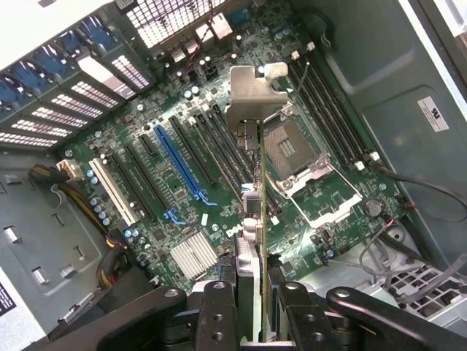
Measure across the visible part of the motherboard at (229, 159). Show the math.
Actual size: about 29.3 cm
Opposite edges: (165, 67), (308, 272)
Size in the image = sqrt((308 - 165)^2 + (272 - 67)^2) = 250 px
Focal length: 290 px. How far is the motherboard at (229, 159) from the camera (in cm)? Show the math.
Distance from the camera = focal length * actual size / size in the image = 290 * 29.3 / 250 = 34.0 cm
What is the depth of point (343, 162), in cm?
33.5
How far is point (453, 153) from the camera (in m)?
0.233
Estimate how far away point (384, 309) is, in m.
0.092
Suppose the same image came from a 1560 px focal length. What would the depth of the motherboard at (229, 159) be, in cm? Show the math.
Distance from the camera = focal length * actual size / size in the image = 1560 * 29.3 / 250 = 182.8 cm
